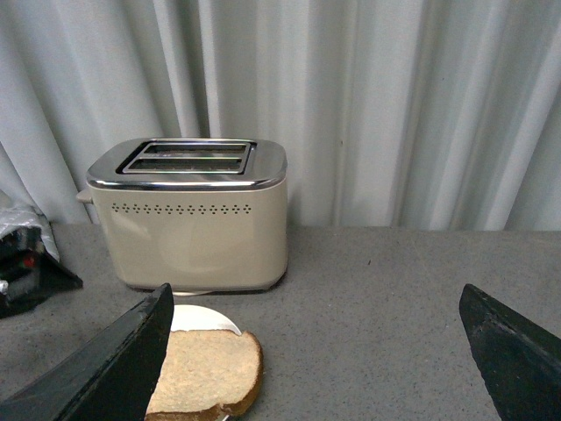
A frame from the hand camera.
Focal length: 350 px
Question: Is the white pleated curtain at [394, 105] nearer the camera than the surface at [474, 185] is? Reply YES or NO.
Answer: YES

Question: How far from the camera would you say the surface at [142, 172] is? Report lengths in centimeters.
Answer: about 42.5cm

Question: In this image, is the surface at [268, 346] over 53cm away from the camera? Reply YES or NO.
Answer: NO

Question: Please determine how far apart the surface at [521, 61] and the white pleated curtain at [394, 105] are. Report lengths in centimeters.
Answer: about 19.5cm

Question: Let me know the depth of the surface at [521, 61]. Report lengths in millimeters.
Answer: about 522mm

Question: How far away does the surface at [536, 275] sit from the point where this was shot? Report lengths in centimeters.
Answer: about 53.2cm

